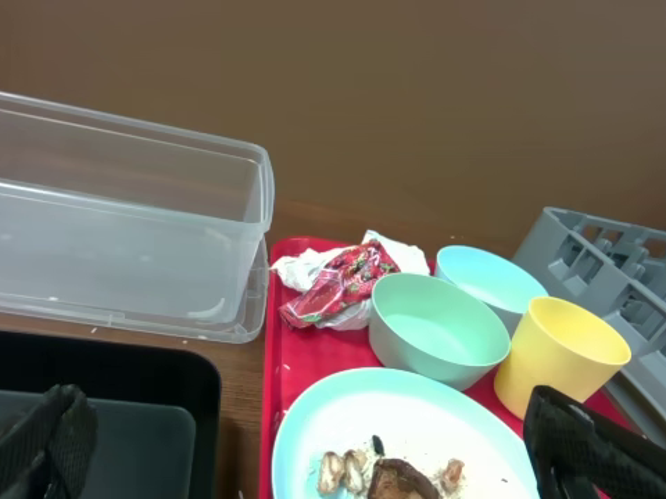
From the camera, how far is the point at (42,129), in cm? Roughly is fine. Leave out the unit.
42
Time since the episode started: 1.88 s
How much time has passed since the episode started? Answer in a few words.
1.88 seconds
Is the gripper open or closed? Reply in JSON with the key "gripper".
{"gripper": "open"}
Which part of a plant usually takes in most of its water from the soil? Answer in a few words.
The roots
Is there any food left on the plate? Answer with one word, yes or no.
Yes
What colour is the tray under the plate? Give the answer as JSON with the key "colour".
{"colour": "red"}
